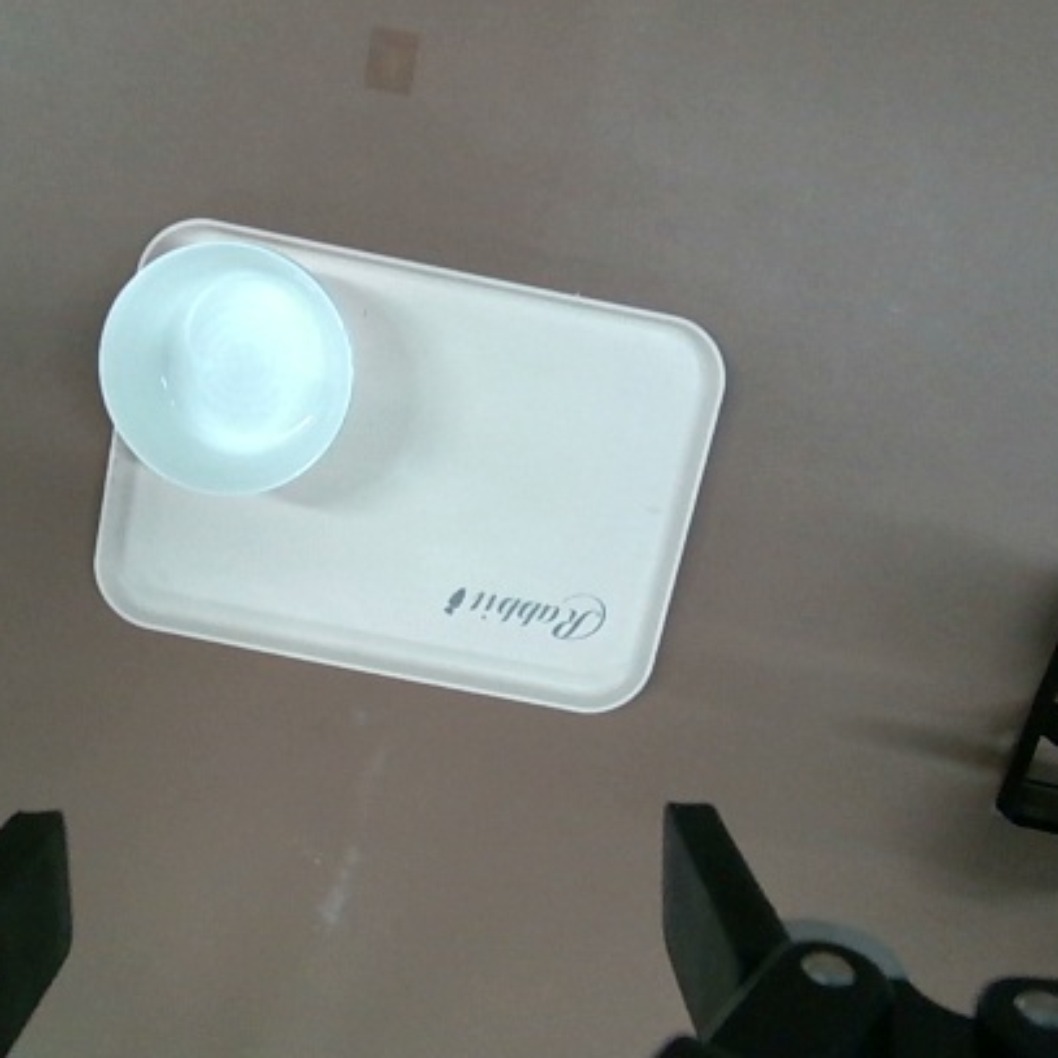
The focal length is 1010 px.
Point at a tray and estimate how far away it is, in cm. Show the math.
Position in the image: (482, 539)
Edges: (364, 669), (444, 271)
Span in the image = √((444 − 364)² + (669 − 271)²) = 406 px
True span ≈ 22.1 cm
Distance from the camera = focal length × true span / span in the image = 1010 × 22.1 / 406 = 55.0 cm
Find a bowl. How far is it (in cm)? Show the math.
Position in the image: (227, 344)
Edges: (100, 369), (352, 369)
Span in the image = 352 − 100 = 252 px
True span ≈ 11.8 cm
Distance from the camera = focal length × true span / span in the image = 1010 × 11.8 / 252 = 47.3 cm
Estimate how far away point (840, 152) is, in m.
0.506
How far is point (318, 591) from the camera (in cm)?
55.0
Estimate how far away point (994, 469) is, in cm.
53.5
